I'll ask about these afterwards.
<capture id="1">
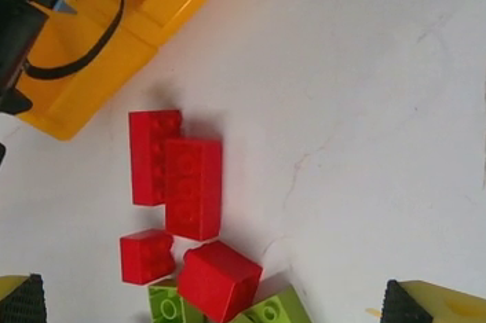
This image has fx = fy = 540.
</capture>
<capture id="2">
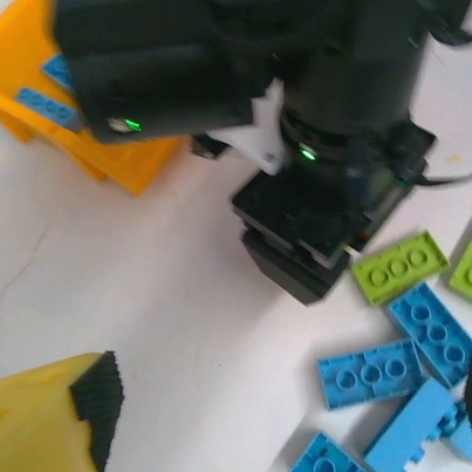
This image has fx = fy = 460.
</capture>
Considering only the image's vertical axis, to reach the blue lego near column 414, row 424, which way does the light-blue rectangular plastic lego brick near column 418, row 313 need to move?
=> Down
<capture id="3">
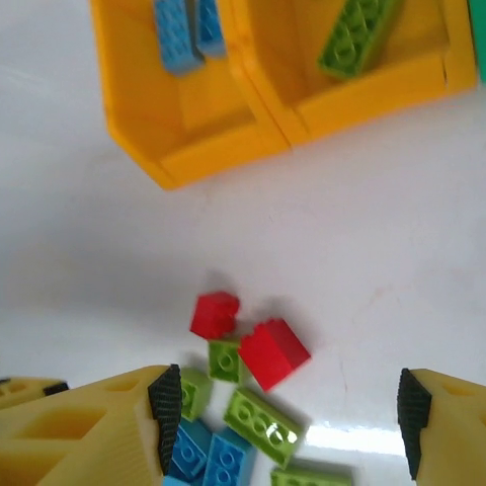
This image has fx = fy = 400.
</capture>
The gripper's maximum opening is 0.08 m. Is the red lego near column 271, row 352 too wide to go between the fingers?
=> Nope
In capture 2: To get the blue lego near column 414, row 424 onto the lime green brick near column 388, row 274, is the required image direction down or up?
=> Up
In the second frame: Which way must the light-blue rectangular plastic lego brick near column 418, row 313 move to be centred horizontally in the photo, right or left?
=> Left
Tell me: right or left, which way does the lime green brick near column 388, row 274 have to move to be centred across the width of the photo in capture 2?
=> Left
